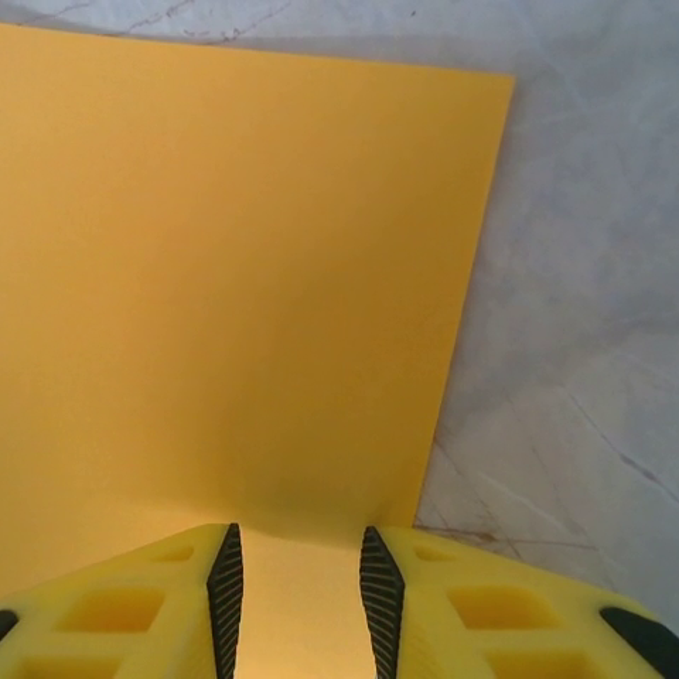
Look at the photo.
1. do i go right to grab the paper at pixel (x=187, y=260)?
no
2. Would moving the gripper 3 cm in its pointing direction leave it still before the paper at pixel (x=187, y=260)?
no
